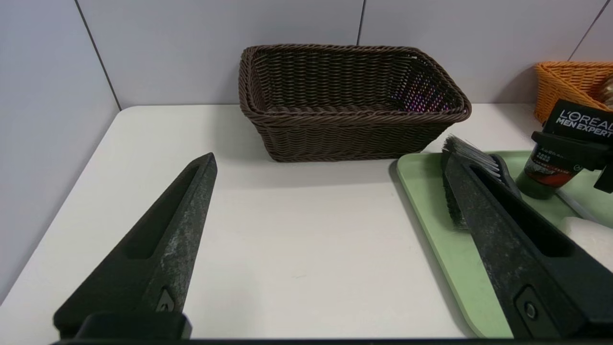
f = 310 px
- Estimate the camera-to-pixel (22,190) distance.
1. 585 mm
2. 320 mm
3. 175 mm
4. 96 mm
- 2.
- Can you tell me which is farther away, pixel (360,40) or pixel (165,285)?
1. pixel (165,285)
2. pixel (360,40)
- 2.
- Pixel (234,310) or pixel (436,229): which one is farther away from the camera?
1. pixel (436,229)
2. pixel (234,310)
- 1.
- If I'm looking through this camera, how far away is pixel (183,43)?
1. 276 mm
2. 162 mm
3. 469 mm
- 3.
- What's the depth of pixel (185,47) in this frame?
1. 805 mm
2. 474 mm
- 2.
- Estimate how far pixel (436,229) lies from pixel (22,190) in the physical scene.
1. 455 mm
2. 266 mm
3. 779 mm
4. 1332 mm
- 1.
